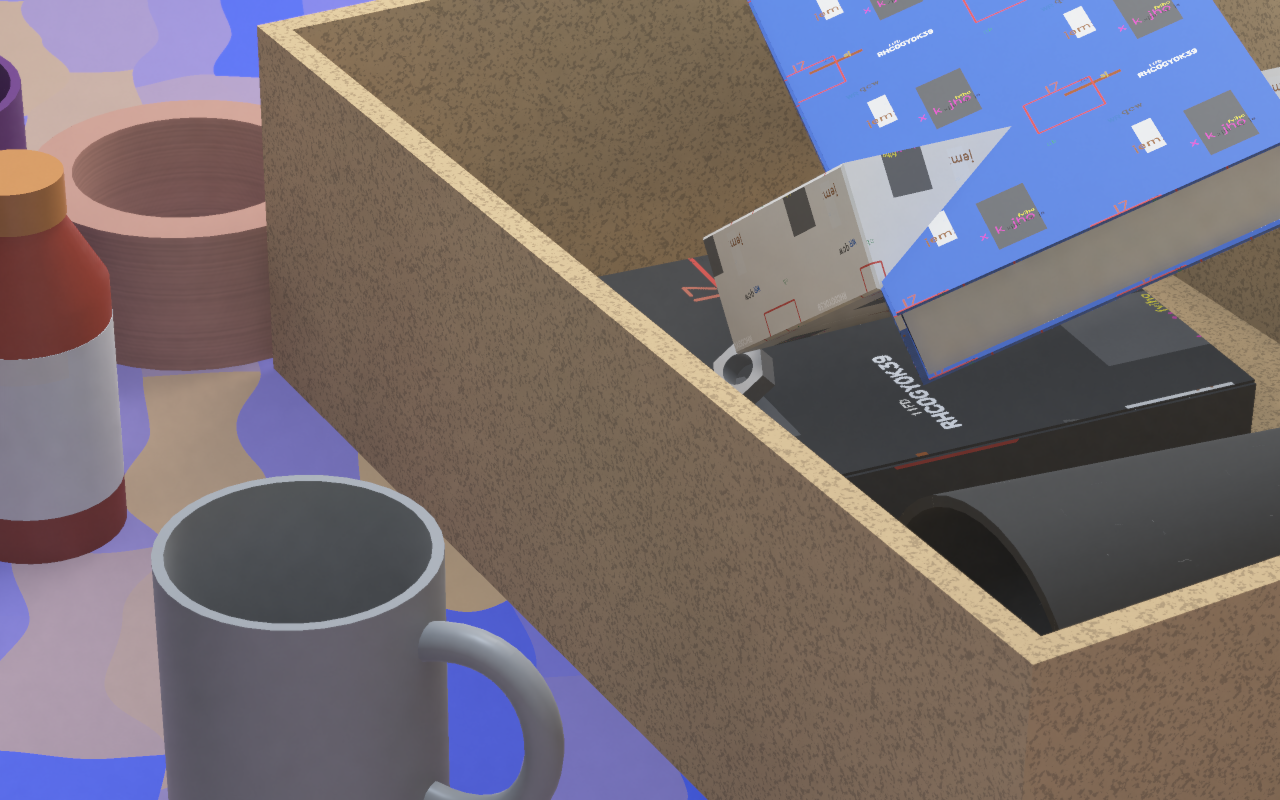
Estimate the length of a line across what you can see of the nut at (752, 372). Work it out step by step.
Physical span: about 1.8 cm
Edges: (726, 351), (771, 388)
Span in the image = sqrt((771 - 726)^2 + (388 - 351)^2) = 58 px
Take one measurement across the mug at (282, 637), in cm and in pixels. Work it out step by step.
Physical span: about 8.4 cm
Edges: (157, 637), (499, 637)
Span in the image = 499 - 157 = 342 px
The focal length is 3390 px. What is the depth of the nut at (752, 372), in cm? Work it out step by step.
Distance from the camera = focal length * physical span / span in the image = 3390 * 1.8 / 58 = 105.2 cm
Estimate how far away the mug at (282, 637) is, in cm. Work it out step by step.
Distance from the camera = focal length * physical span / span in the image = 3390 * 8.4 / 342 = 83.3 cm
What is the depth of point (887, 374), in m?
1.044
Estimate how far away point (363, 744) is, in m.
0.830
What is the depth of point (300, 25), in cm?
103.7
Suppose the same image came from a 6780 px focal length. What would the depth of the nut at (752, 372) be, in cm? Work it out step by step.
Distance from the camera = focal length * physical span / span in the image = 6780 * 1.8 / 58 = 210.4 cm
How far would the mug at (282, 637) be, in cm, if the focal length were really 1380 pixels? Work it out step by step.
Distance from the camera = focal length * physical span / span in the image = 1380 * 8.4 / 342 = 33.9 cm
